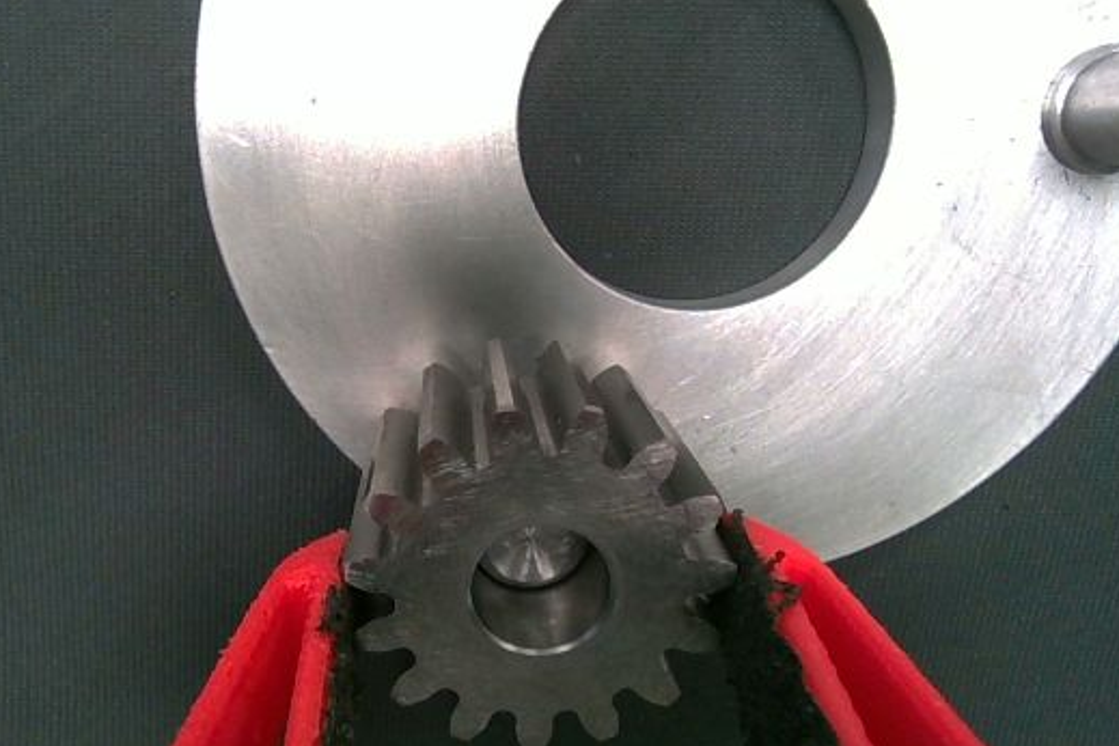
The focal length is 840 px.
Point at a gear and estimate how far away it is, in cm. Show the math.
Position in the image: (535, 518)
Edges: (358, 497), (699, 597)
Span in pixels = sqrt((699 - 358)^2 + (597 - 497)^2) = 355 px
True span: about 3.7 cm
Depth = focal length * true span / span in pixels = 840 * 3.7 / 355 = 8.8 cm
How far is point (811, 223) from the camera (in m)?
0.119
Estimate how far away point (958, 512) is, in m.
0.132
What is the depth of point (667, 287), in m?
0.121
